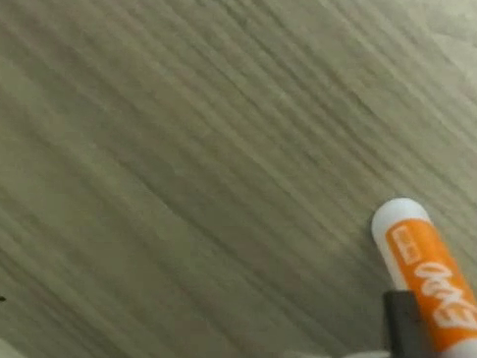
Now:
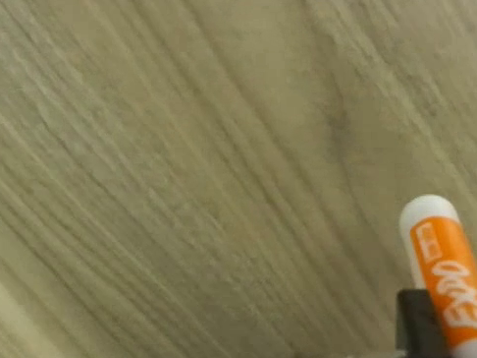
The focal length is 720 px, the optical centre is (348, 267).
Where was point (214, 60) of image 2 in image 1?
out of view
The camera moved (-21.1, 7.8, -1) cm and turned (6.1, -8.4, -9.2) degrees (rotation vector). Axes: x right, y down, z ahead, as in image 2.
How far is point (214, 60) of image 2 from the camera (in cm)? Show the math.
Same point in image 1: out of view, so can't triangulate
Depth ≈ 27.6 cm
